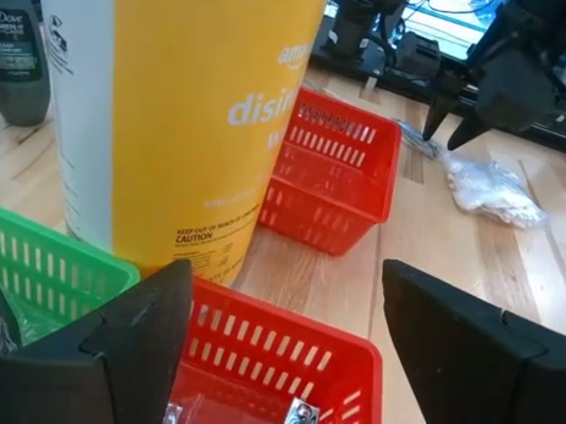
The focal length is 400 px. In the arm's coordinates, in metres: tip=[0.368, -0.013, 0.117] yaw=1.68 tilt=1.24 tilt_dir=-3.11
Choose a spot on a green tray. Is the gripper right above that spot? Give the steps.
Green tray: pixel (61, 277)
Where the gripper would land: below the image
Offset right in the image ≈ -0.094 m
Offset up in the image ≈ 0.062 m
Image right, in the arm's axes = (cos(yaw), sin(yaw)) = (cos(1.68), sin(1.68)) = (-0.109, 0.994)
Image up, in the arm's axes = (-sin(yaw), cos(yaw)) = (-0.994, -0.109)
Move = offset right × image right + offset up × image up = -0.094 × (-0.109, 0.994) + 0.062 × (-0.994, -0.109) = (-0.051, -0.100) m
New position = tip + move = (0.368, -0.013) + (-0.051, -0.100) = (0.317, -0.113) m
Length of the move = √((-0.051)² + (-0.100)²) = 0.112 m
Lined up (within 0.02 m)? 0.112 ≥ 0.02, so no
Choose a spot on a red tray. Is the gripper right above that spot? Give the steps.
Red tray: pixel (348, 191)
Where the gripper would land: below the image
Offset right in the image ≈ 0.102 m
Offset up in the image ≈ 0.222 m
Image right, in the arm's axes = (cos(yaw), sin(yaw)) = (cos(1.68), sin(1.68)) = (-0.109, 0.994)
Image up, in the arm's axes = (-sin(yaw), cos(yaw)) = (-0.994, -0.109)
Move = offset right × image right + offset up × image up = 0.102 × (-0.109, 0.994) + 0.222 × (-0.994, -0.109) = (-0.232, 0.077) m
New position = tip + move = (0.368, -0.013) + (-0.232, 0.077) = (0.136, 0.064) m
Length of the move = √((-0.232)² + 0.077²) = 0.244 m
Lined up (within 0.02 m)? 0.244 ≥ 0.02, so no
